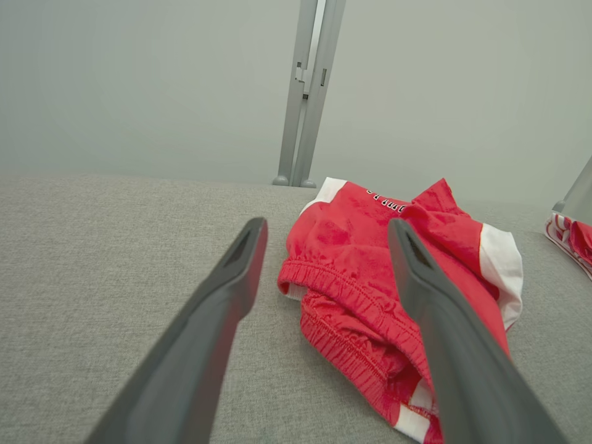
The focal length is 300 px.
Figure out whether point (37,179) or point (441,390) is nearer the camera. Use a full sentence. Point (441,390) and point (37,179) differ in depth, and the closer of them is point (441,390).
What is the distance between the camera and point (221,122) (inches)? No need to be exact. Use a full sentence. Point (221,122) has a depth from the camera of 26 inches.
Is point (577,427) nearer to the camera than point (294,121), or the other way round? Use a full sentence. Of point (294,121) and point (577,427), the camera is closer to point (577,427).
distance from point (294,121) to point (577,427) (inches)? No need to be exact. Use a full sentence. A straight line from point (294,121) to point (577,427) would be 26 inches long.
